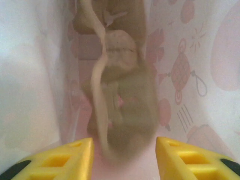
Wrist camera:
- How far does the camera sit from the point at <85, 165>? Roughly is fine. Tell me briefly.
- It's about 76 mm away.
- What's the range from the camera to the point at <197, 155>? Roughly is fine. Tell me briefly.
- Estimated at 69 mm.
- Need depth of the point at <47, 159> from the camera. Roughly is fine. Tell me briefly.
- Roughly 67 mm from the viewpoint.
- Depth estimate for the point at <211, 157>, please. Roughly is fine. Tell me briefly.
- It's 63 mm away.
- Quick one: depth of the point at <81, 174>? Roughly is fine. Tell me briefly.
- 70 mm or so.
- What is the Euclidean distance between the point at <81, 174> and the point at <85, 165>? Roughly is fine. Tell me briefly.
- It's about 6 mm.
